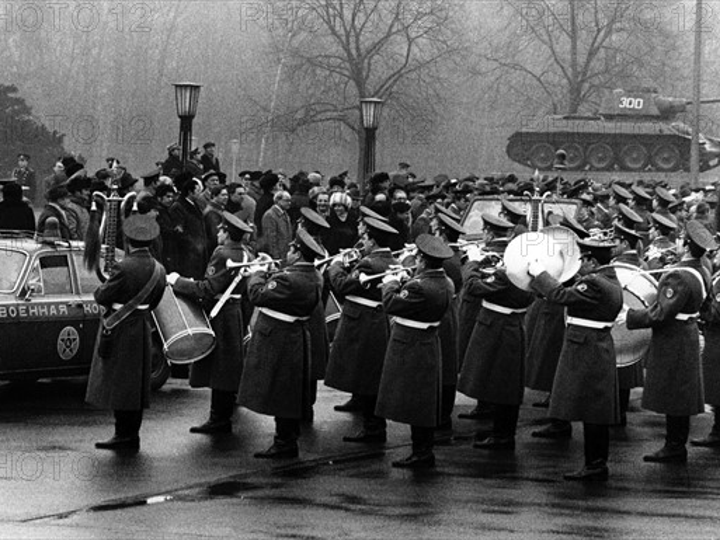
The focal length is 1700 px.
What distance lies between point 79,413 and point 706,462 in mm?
4972

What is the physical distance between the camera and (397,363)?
1207 cm

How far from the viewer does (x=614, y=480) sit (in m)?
11.7

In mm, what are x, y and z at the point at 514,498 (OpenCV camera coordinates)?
(979, 1451, 10787)

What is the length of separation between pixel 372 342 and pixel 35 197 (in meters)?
26.7

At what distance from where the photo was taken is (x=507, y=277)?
500 inches

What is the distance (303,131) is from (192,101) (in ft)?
68.1

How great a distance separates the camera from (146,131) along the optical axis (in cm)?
4722

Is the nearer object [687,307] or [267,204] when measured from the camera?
[687,307]

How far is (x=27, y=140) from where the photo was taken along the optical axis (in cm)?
4021

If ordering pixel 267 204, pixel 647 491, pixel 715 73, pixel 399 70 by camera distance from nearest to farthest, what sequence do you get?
pixel 647 491, pixel 267 204, pixel 399 70, pixel 715 73

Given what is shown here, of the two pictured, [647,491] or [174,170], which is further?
[174,170]

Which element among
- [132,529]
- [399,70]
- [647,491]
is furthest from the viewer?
[399,70]

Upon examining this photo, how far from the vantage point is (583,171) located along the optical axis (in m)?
51.5

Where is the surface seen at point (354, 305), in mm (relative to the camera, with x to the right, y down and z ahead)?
(-44, 273, 13236)

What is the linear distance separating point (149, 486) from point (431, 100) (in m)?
32.8

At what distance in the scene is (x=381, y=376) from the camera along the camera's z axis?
12913 millimetres

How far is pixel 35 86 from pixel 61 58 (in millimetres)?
2009

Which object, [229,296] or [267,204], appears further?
[267,204]

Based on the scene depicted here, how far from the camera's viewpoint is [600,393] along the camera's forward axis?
38.6 feet

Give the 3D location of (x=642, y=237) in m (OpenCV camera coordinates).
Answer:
(2.82, -0.32, 17.00)

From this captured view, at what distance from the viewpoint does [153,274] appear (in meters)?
12.2

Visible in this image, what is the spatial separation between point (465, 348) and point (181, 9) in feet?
127
